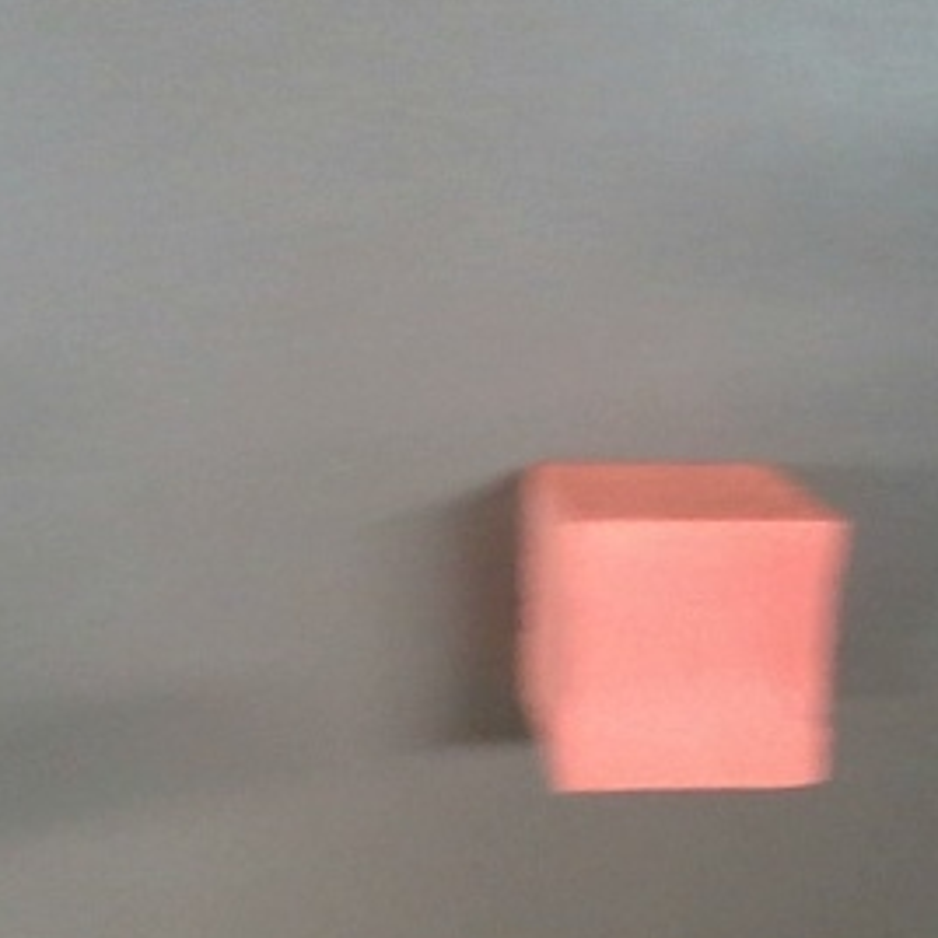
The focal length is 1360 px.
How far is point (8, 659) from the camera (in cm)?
34.9
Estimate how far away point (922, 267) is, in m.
0.333
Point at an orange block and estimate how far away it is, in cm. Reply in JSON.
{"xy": [680, 624], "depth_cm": 29.3}
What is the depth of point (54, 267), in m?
0.324
